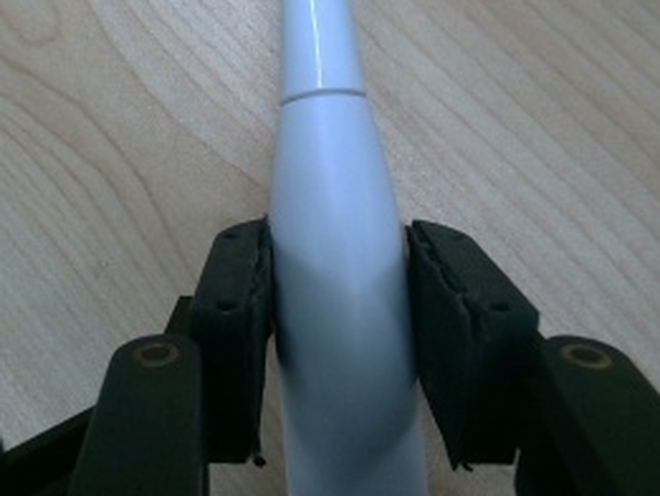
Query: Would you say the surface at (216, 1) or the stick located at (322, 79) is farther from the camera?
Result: surface at (216, 1)
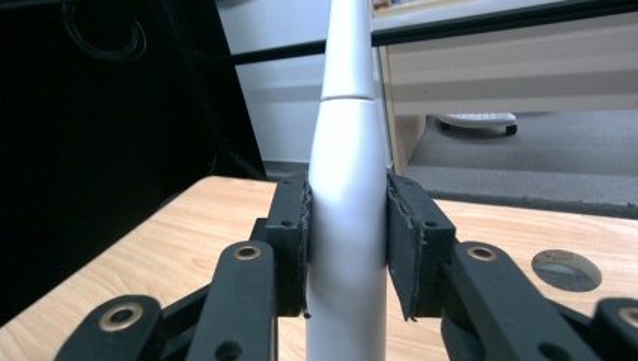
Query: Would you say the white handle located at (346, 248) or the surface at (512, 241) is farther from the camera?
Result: surface at (512, 241)
